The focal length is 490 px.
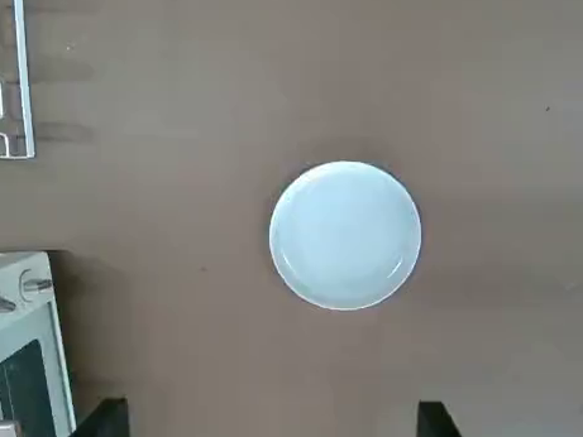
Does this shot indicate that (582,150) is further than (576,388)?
No

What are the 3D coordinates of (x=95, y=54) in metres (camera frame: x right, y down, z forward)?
(-0.235, -0.196, 0.604)

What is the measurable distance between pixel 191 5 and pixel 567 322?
2.002ft

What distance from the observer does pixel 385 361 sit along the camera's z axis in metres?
0.64

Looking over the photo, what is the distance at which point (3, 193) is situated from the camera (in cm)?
63.1

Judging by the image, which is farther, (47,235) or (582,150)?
(47,235)

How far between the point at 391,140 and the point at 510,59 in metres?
0.17

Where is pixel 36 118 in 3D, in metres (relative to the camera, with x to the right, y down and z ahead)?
(-0.315, -0.123, 0.617)

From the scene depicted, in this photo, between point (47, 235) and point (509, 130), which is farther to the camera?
point (47, 235)

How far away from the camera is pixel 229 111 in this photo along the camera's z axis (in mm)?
604

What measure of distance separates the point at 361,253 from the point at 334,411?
22.3cm

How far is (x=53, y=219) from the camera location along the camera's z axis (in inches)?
24.90

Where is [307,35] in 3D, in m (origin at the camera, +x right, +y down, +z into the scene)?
(0.020, -0.214, 0.589)

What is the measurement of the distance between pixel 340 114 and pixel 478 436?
468mm

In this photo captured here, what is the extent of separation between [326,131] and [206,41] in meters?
0.18

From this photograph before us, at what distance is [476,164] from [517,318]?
0.682 ft

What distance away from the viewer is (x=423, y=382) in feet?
2.09

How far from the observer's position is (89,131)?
616 millimetres

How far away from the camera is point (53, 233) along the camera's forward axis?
63.5 centimetres

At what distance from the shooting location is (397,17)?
581mm

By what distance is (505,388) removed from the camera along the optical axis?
0.63 meters
